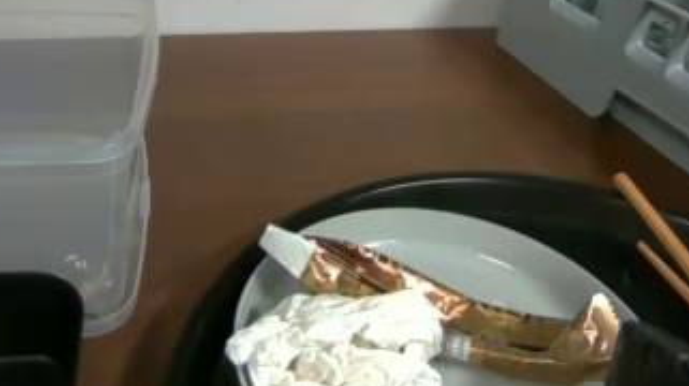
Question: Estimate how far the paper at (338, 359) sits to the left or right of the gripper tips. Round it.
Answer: Looks like 1 inch right.

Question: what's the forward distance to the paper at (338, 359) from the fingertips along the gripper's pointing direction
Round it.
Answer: It's 5 inches.

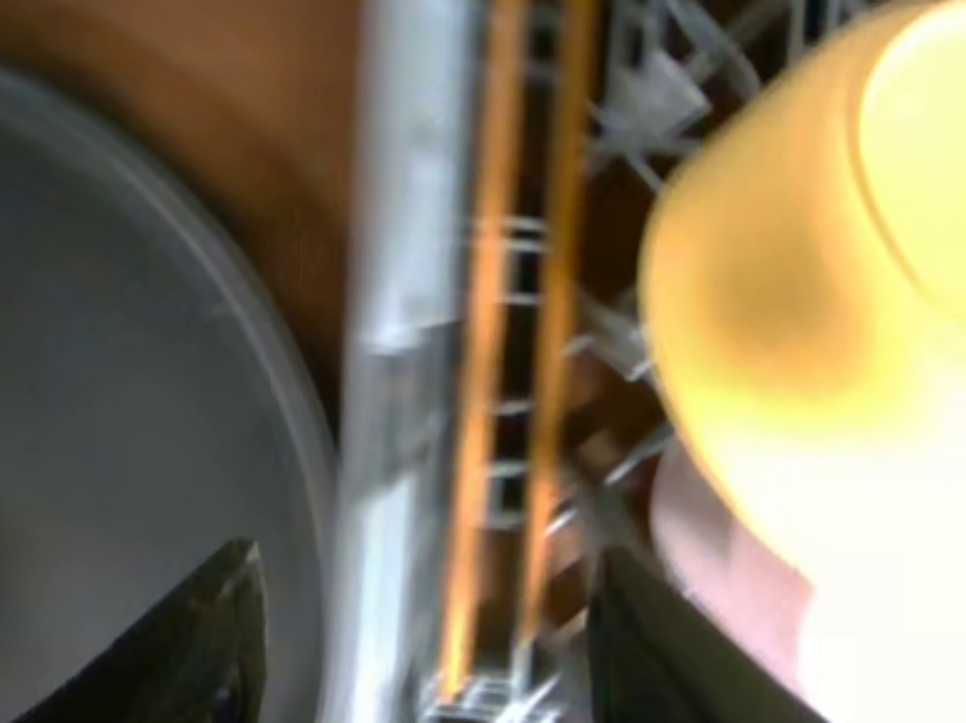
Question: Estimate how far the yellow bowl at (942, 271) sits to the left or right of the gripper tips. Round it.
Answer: Looks like 3 inches right.

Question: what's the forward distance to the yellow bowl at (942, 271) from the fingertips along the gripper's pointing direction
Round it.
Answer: It's 1 inch.

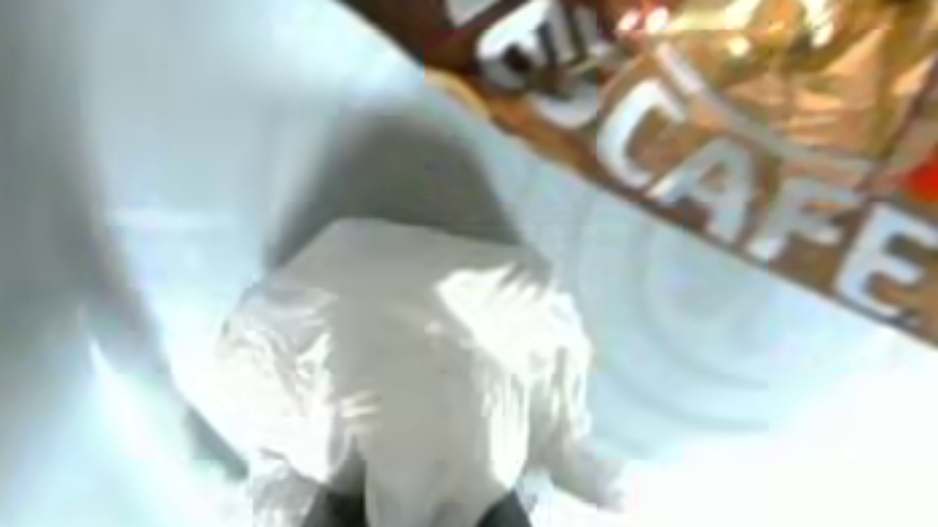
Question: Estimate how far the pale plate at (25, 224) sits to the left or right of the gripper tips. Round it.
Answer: Looks like 2 inches left.

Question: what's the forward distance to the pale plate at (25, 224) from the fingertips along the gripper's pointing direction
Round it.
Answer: It's 1 inch.

